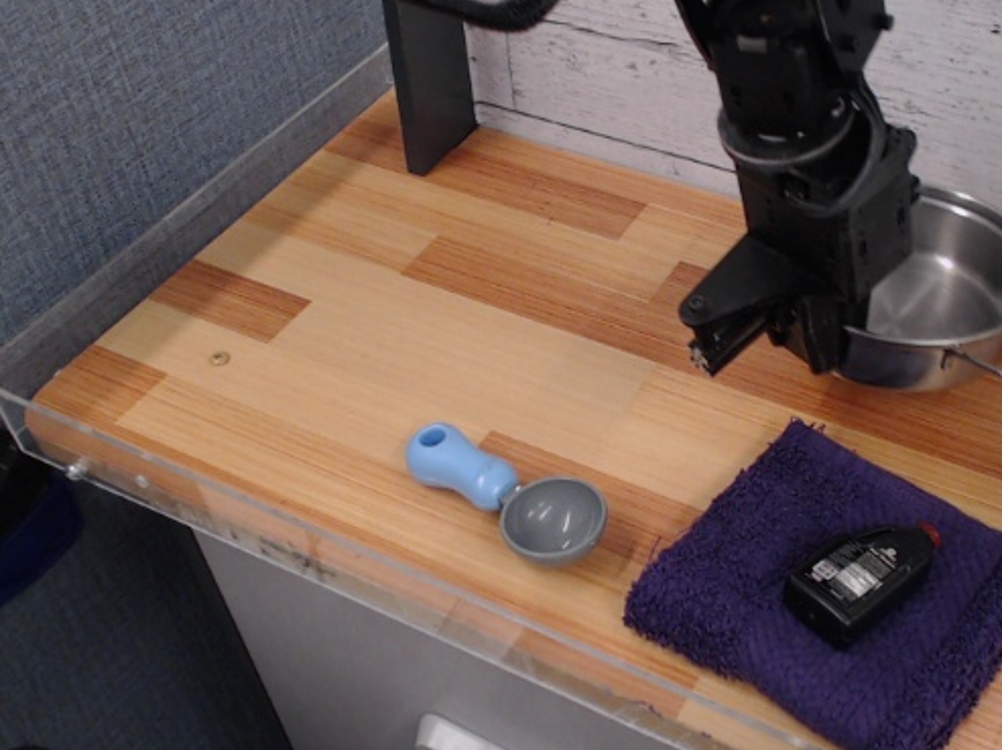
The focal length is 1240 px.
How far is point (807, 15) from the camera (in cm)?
33.1
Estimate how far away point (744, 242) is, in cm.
39.5
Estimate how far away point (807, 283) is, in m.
0.379
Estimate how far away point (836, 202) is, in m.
0.345
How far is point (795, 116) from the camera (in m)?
0.345
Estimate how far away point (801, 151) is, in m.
0.349
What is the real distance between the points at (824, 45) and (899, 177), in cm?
5.0
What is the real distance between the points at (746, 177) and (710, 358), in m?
0.059
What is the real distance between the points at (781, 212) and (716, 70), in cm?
5.0
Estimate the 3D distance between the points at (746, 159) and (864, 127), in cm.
3.5
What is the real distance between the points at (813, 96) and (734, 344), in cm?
8.9
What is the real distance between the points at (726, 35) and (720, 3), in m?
0.024
